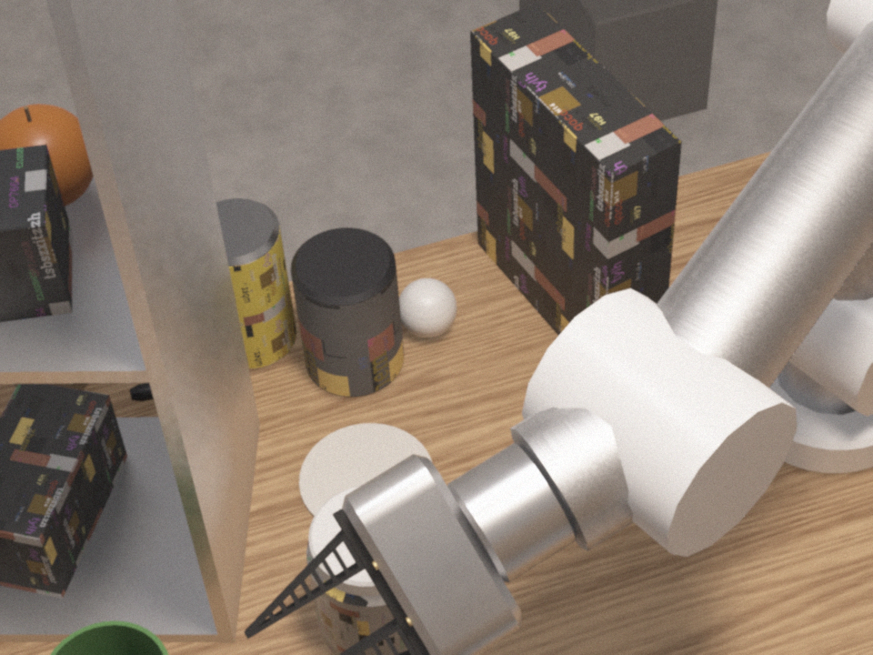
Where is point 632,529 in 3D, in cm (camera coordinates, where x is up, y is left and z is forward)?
(-13.9, -13.4, 118.9)

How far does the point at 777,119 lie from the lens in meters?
2.700

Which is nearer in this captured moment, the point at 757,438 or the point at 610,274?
the point at 757,438

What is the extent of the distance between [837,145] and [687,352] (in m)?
0.155

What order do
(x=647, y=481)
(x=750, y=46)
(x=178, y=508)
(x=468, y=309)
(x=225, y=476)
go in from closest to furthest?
1. (x=647, y=481)
2. (x=225, y=476)
3. (x=178, y=508)
4. (x=468, y=309)
5. (x=750, y=46)

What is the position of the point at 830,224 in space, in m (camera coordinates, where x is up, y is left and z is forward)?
(0.056, -0.213, 0.939)

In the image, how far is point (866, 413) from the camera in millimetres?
1160

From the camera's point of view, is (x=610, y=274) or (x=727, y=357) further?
(x=610, y=274)

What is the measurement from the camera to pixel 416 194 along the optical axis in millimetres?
2628

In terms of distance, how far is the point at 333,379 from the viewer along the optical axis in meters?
1.258

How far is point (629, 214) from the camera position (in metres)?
1.146

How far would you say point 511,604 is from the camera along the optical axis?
900mm

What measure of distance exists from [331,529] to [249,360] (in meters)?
0.242

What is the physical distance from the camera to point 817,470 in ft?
3.962

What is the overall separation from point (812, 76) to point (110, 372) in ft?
6.662

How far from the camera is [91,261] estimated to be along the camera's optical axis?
3.227 ft

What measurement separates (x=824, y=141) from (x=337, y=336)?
0.400 m
